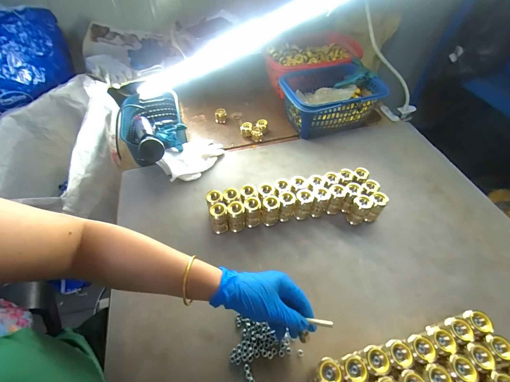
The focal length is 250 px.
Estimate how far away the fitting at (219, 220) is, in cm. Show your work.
Edge pixels: (217, 202), (220, 233)
Actual span ≈ 6.0 cm
Apparent span = √((220 − 217)² + (233 − 202)²) = 31 px
Depth = focal length × actual span / apparent span = 250 × 6.0 / 31 = 48.4 cm
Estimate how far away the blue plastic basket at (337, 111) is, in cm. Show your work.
Edge pixels: (285, 112), (387, 87)
Actual span ≈ 28.8 cm
Apparent span = √((387 − 285)² + (112 − 87)²) = 105 px
Depth = focal length × actual span / apparent span = 250 × 28.8 / 105 = 68.6 cm
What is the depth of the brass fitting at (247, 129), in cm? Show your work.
Edge pixels: (246, 121), (246, 138)
Actual span ≈ 4.4 cm
Apparent span = 138 − 121 = 17 px
Depth = focal length × actual span / apparent span = 250 × 4.4 / 17 = 64.7 cm
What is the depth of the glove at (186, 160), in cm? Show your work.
Edge pixels: (160, 166), (222, 145)
Actual span ≈ 15.9 cm
Apparent span = √((222 − 160)² + (166 − 145)²) = 65 px
Depth = focal length × actual span / apparent span = 250 × 15.9 / 65 = 61.2 cm
